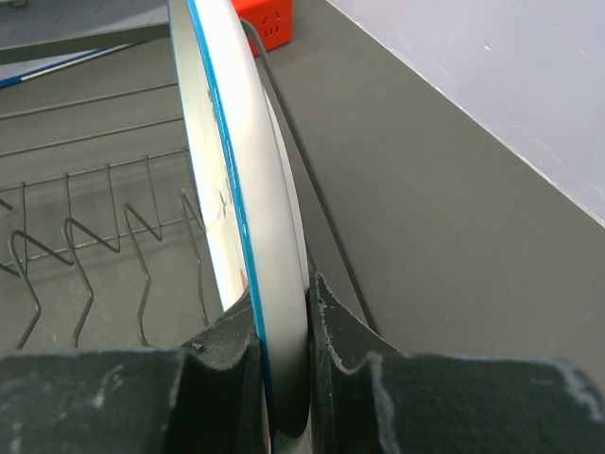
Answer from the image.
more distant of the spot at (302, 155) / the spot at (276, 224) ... The spot at (302, 155).
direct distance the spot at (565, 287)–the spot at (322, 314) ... 28.3 centimetres.
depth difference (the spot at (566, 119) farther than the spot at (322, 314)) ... 19.2 centimetres.
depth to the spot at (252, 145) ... 8.1 centimetres.
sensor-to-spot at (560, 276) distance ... 29.5 centimetres.
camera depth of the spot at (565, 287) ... 29.2 centimetres.
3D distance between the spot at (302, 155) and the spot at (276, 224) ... 25.4 centimetres.
